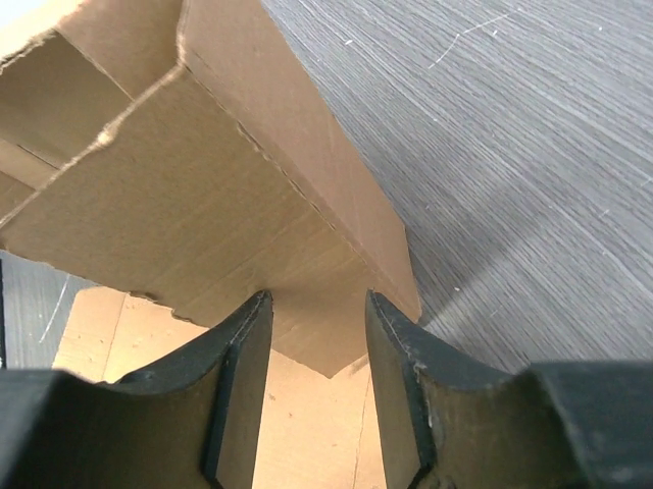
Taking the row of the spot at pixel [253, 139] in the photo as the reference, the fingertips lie below it.
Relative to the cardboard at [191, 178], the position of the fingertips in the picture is lower.
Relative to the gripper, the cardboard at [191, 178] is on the left.
